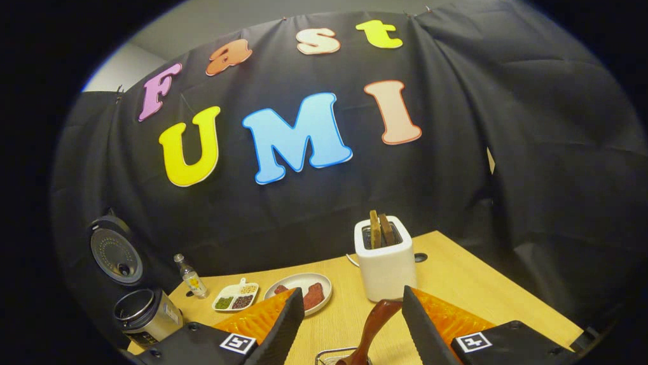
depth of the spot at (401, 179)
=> ~72.6 cm
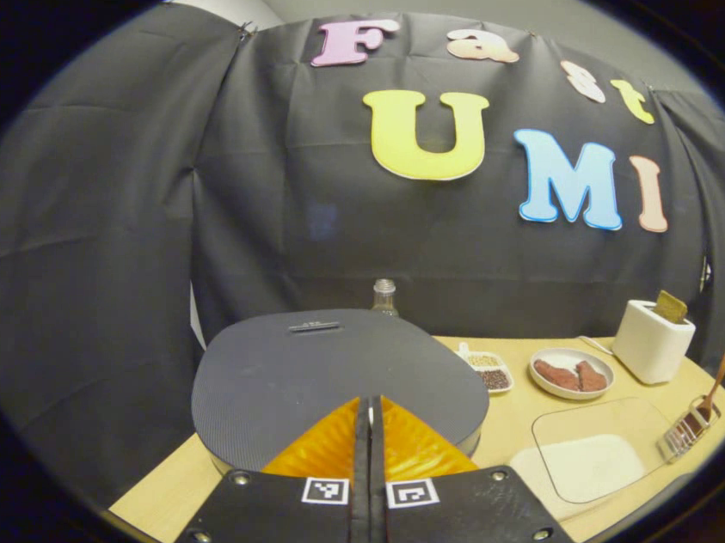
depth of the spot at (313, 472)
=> ~7.4 cm
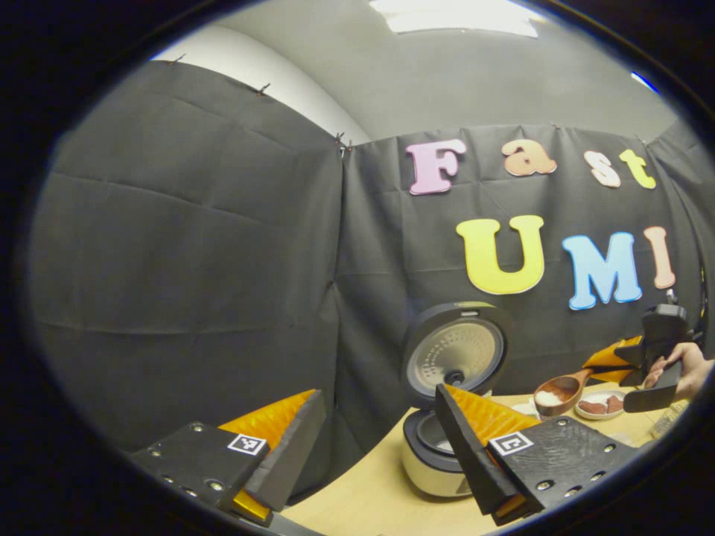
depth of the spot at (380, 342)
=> ~94.0 cm
